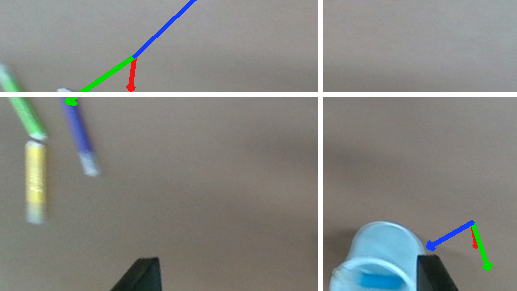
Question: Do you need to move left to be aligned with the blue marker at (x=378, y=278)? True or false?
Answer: false

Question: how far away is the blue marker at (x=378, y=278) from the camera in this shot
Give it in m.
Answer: 0.483 metres

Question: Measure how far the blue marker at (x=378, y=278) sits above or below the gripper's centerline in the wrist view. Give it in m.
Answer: down 0.169 metres

